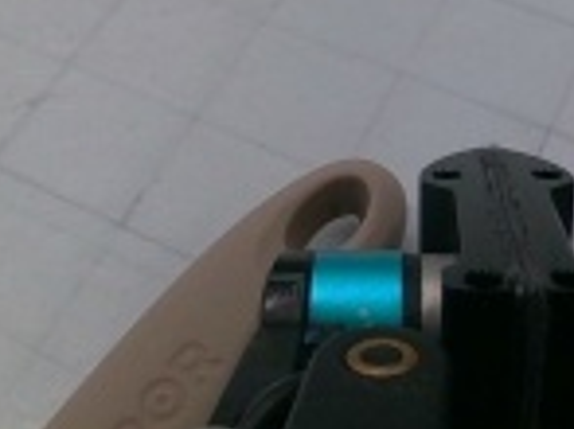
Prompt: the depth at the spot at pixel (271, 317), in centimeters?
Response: about 7.4 centimeters

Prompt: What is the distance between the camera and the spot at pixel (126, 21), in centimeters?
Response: about 13.7 centimeters

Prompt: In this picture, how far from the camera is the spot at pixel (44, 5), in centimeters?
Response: about 14.1 centimeters

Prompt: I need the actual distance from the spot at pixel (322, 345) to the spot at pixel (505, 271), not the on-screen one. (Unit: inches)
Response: about 0.7 inches

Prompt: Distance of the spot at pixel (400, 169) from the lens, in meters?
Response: about 0.118 meters

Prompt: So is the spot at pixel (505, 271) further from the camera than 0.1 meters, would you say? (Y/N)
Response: N

